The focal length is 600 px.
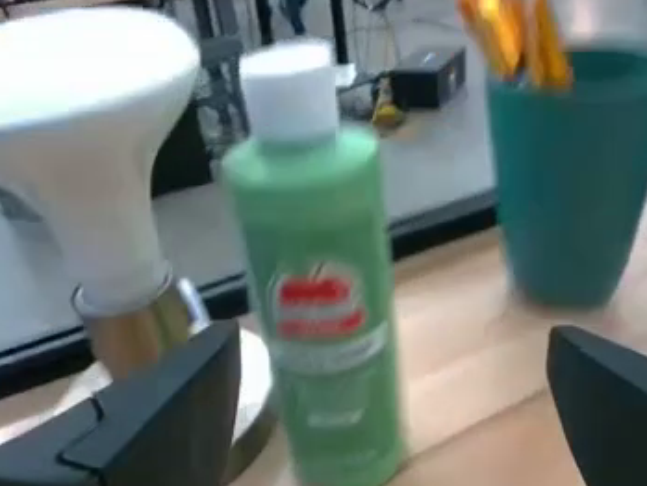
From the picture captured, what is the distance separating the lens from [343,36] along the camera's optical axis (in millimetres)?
3433

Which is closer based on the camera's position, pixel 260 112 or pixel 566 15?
pixel 260 112

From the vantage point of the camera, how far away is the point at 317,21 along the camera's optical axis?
424.2 centimetres

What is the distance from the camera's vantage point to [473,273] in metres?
0.352

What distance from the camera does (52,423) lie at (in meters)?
0.069

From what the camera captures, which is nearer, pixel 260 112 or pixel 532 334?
pixel 260 112

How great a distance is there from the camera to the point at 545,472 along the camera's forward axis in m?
0.229

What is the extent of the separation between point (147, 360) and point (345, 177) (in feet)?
0.412

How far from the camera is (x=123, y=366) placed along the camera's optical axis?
9.39 inches

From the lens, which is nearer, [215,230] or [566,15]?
[215,230]

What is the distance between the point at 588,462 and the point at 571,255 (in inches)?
8.36

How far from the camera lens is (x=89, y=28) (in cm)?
19.9

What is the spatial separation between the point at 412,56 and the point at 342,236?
133.33 inches

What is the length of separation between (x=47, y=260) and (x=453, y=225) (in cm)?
215.3

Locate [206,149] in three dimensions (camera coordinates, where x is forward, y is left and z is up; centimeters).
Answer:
(268.3, 51.6, 41.6)

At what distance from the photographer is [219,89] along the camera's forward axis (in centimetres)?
294.5

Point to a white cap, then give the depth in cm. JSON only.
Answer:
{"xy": [291, 93], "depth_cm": 16.0}

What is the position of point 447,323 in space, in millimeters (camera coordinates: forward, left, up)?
(315, -66, -42)
